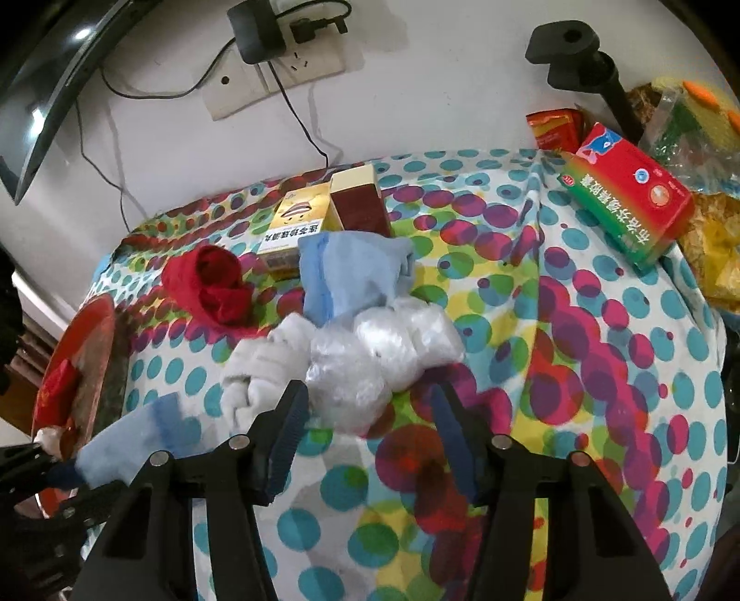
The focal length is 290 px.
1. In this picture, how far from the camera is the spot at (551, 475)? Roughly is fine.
61 millimeters, roughly.
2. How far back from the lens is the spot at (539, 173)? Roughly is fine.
The depth is 199 millimeters.
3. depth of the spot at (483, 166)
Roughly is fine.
The camera is 241 millimeters from the spot at (483, 166).
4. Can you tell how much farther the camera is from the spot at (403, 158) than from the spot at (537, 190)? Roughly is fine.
I'd say 102 millimeters.
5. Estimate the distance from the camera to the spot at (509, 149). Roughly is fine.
It's about 254 millimeters away.
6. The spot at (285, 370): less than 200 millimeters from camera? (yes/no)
Yes
